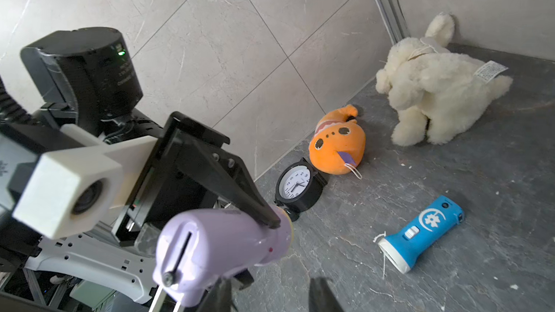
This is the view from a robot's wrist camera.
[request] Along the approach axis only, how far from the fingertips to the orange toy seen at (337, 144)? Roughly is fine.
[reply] 36 cm
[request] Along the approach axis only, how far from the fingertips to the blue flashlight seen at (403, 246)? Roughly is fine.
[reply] 18 cm
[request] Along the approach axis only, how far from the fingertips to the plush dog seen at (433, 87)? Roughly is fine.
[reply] 33 cm
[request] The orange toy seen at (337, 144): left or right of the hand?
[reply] right
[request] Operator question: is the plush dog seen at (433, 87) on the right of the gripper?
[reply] yes
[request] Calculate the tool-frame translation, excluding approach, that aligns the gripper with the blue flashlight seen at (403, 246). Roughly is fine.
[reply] 18 cm right, 17 cm down
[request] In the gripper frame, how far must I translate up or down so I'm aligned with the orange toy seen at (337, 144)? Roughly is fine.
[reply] 12 cm down
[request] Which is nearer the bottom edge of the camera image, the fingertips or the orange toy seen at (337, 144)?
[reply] the fingertips
